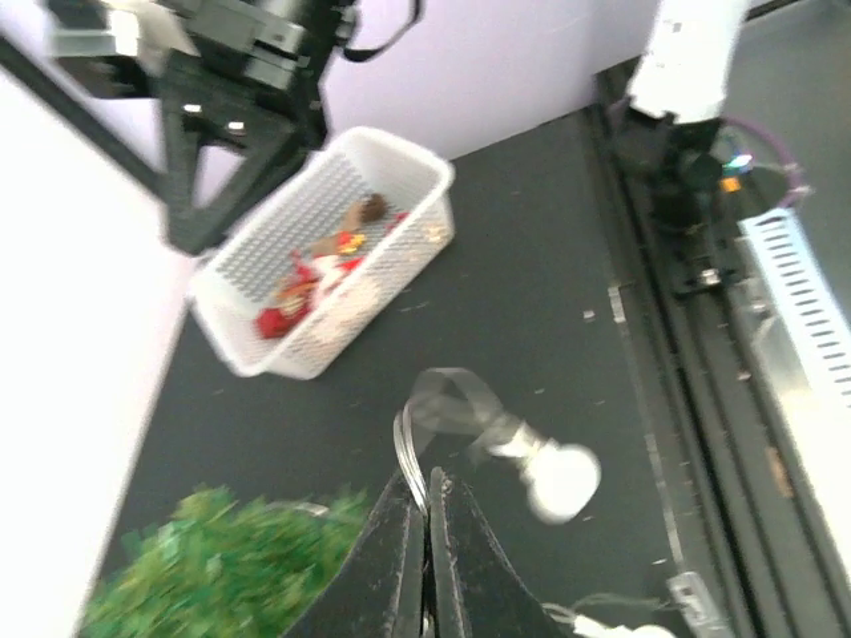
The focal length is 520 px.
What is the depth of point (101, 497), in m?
0.701
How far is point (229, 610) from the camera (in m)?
0.274
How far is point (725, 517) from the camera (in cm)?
40.6
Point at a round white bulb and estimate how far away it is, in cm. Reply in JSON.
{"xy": [563, 475], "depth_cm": 47.2}
